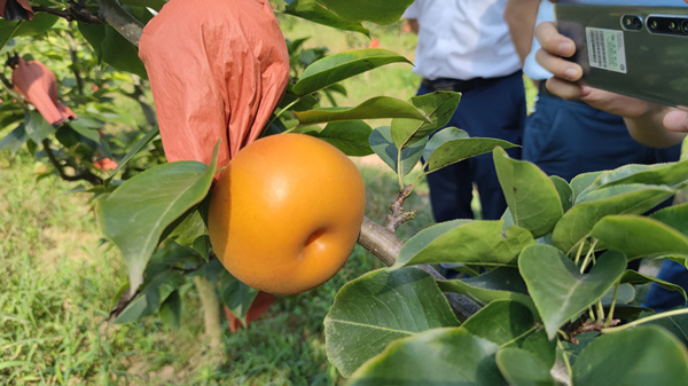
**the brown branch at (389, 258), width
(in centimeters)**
1.7 centimetres

